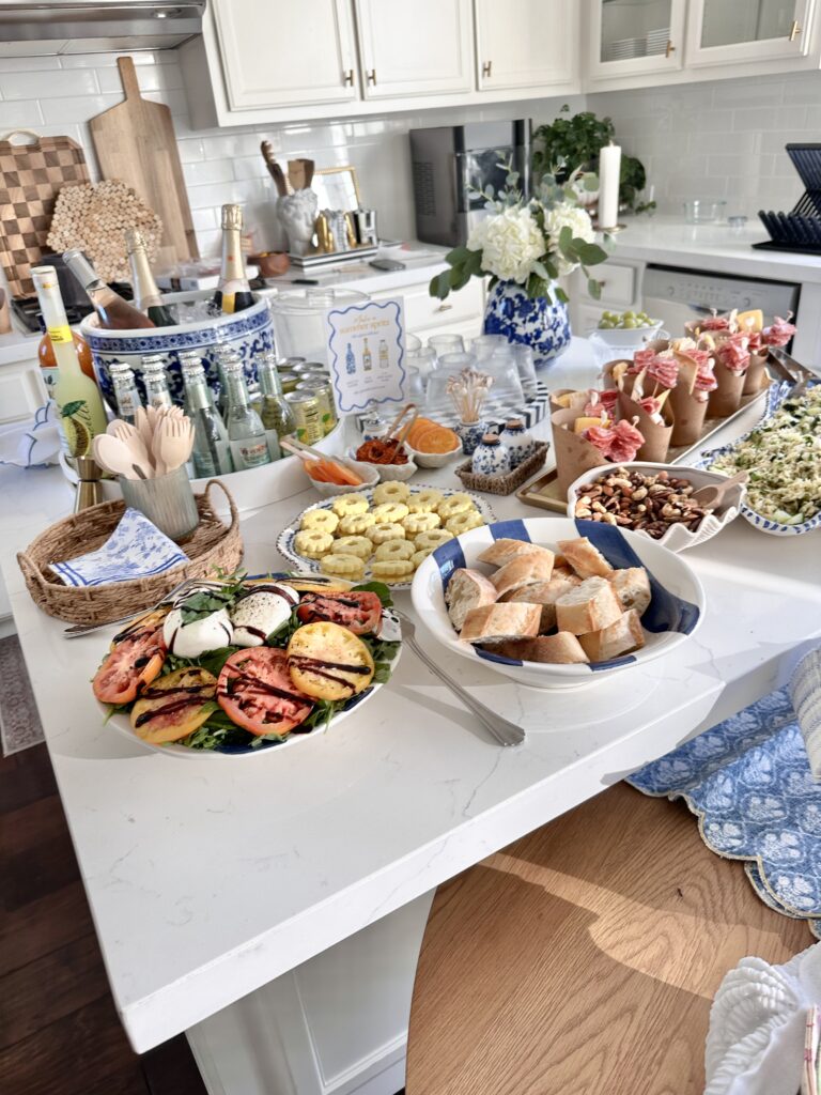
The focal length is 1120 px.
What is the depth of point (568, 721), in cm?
129.5
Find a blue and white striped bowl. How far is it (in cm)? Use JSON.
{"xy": [544, 533], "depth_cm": 147.3}
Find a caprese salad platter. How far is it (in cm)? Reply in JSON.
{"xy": [248, 664], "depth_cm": 123.7}
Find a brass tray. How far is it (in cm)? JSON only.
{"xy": [555, 498], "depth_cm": 170.5}
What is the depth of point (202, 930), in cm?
110.1
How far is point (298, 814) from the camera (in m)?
1.200
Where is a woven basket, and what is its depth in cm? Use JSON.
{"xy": [136, 589], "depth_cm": 147.7}
